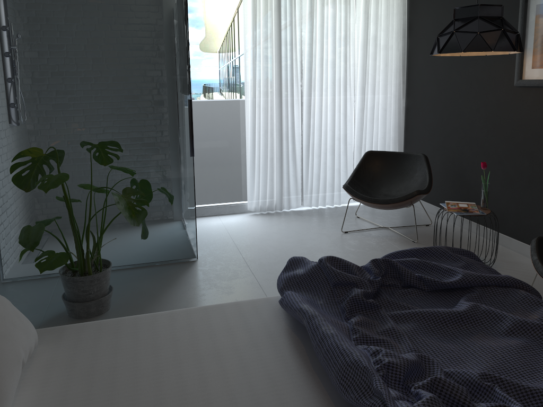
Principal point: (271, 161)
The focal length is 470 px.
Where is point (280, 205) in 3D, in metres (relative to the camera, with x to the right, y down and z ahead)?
(0.10, 0.47, 5.04)

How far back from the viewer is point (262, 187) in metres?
5.00

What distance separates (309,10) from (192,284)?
3.01m

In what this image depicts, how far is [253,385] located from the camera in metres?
1.51

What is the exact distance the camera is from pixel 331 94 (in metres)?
5.03

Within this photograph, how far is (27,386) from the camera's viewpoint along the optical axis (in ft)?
4.98

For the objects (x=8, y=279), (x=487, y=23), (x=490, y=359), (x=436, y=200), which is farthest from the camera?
(x=436, y=200)

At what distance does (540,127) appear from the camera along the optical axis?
3.51 m

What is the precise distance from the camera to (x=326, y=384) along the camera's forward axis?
1.51 metres

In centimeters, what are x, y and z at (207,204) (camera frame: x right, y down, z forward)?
(-68, 46, 497)

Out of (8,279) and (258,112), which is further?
(258,112)

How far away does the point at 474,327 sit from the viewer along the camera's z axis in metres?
1.65

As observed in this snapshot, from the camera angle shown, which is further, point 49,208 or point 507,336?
point 49,208

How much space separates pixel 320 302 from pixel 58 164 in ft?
5.79

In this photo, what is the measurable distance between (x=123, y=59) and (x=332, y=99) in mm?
2395

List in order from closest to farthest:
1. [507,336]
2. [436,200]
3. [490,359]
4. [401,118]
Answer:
[490,359], [507,336], [436,200], [401,118]

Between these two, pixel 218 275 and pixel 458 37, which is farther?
pixel 218 275

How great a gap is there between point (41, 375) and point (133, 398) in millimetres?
365

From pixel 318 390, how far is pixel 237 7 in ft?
13.1

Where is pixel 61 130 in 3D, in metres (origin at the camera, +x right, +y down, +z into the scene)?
(-1.49, -0.22, 3.31)

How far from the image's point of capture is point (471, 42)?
10.0 feet

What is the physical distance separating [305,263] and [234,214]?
296 centimetres

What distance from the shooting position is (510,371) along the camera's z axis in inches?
56.3
